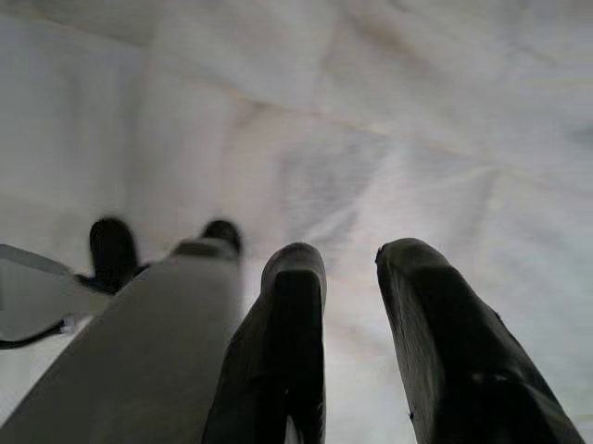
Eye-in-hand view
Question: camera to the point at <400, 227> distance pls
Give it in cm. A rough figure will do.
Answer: approx. 62 cm

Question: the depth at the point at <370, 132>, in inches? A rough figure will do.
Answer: approx. 24 in

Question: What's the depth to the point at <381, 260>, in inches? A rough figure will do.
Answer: approx. 4 in

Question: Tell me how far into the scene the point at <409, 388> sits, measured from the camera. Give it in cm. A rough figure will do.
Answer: approx. 8 cm

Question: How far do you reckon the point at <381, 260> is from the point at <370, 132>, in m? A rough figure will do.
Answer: approx. 0.54 m

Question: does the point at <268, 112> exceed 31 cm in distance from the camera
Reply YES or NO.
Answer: YES

